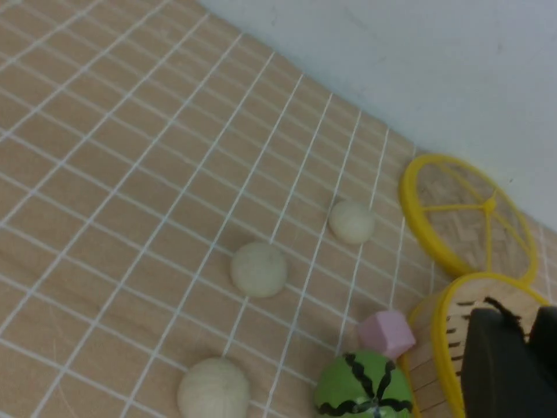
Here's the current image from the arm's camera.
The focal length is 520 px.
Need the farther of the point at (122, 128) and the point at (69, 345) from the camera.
The point at (122, 128)
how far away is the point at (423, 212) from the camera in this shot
Roughly 62.7 cm
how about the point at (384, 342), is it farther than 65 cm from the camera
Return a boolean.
False
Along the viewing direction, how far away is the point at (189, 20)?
Roughly 65.4 cm
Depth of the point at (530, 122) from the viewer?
Roughly 66.6 cm
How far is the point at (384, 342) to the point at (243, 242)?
Roughly 15.8 cm
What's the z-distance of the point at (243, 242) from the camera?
Roughly 49.4 cm
